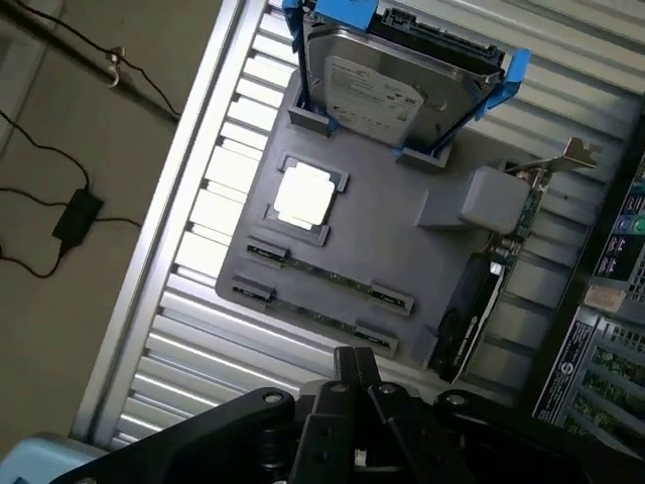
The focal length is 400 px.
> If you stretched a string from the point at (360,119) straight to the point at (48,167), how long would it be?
1298 millimeters
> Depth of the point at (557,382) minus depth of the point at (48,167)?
-902 millimeters
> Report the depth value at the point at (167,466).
76 millimeters
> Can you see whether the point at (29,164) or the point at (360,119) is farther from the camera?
the point at (29,164)
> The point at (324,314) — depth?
340 millimeters
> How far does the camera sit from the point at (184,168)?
352 millimeters
